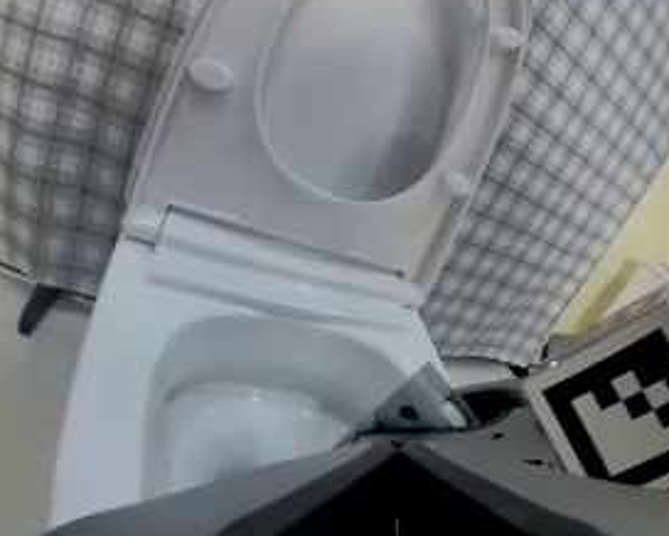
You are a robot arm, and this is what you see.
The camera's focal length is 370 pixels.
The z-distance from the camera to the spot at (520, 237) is 901 mm.
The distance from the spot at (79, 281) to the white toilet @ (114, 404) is 615 mm.
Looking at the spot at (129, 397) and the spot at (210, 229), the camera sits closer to the spot at (129, 397).
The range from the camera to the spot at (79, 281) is 707 mm.
